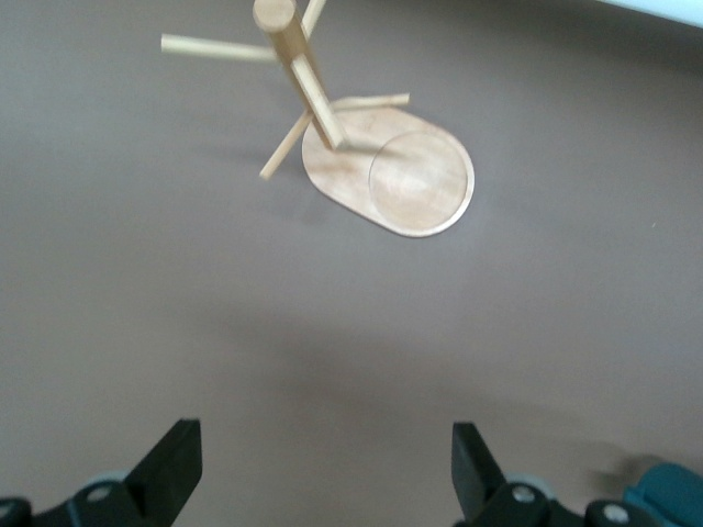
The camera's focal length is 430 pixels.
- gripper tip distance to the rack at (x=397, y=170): 16 in.
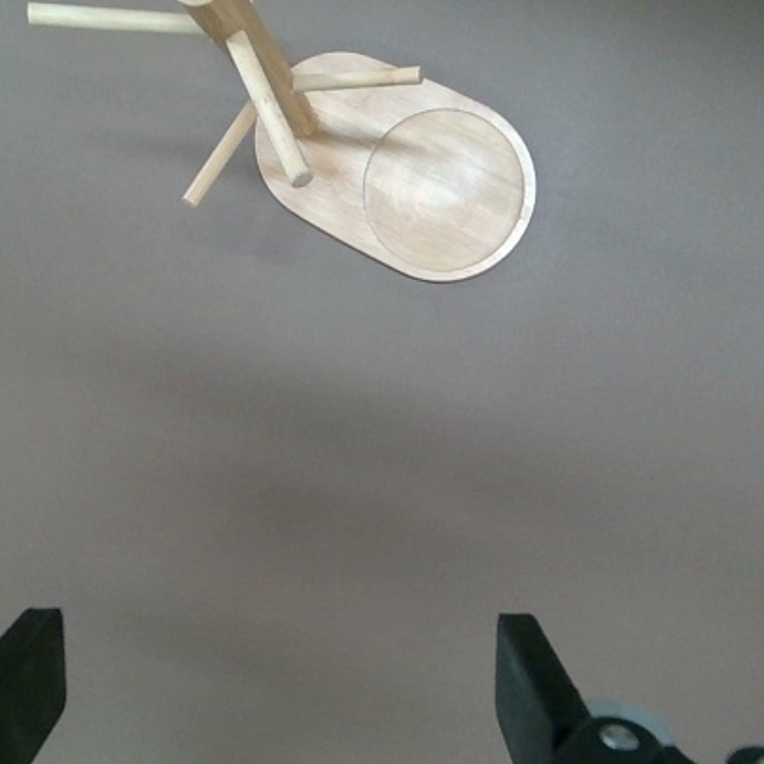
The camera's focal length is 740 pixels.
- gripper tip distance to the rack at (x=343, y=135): 18 in.
